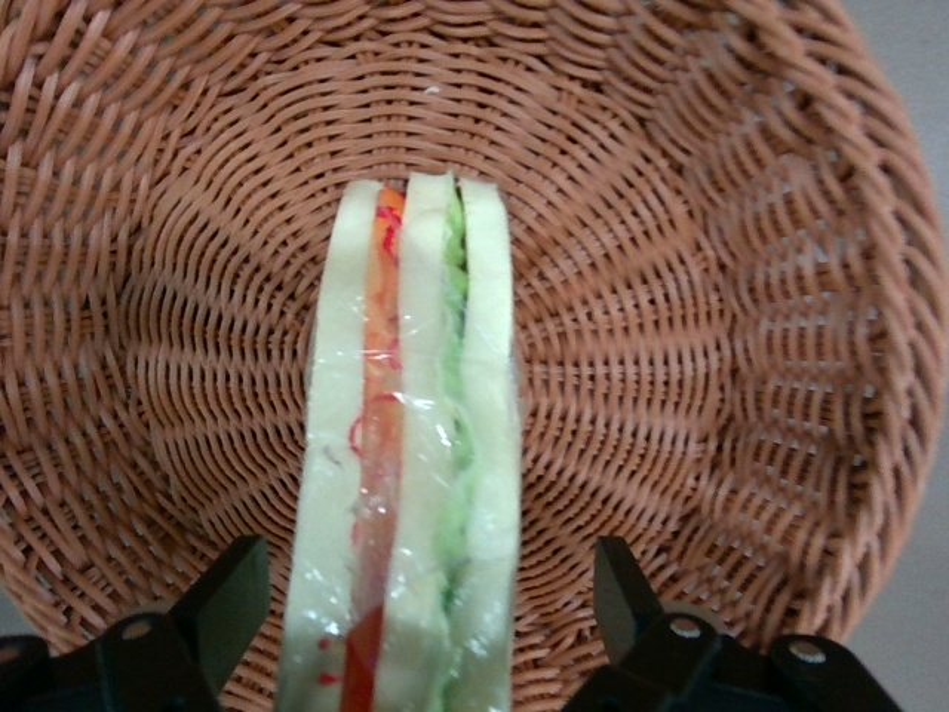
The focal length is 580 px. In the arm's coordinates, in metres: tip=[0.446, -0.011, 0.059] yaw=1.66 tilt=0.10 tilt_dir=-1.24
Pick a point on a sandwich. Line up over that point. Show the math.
Sandwich: at (417, 503)
Spot straight below the gripper: (436, 547)
Error right in the image ~ 0.002 m
Error up in the image ~ 0.028 m
Image right, in the arm's axes = (cos(yaw), sin(yaw)) = (cos(1.66), sin(1.66)) = (-0.089, 0.996)
Image up, in the arm's axes = (-sin(yaw), cos(yaw)) = (-0.996, -0.089)
Move = error right * image right + error up * image up = 0.002 * (-0.089, 0.996) + 0.028 * (-0.996, -0.089) = (-0.028, -0.001) m
Goal = tip + move = (0.446, -0.011) + (-0.028, -0.001) = (0.418, -0.012) m
Length of the move = sqrt((-0.028)**2 + (-0.001)**2) = 0.028 m
Lined up already (within 0.02 m)? 0.028 >= 0.02, so no
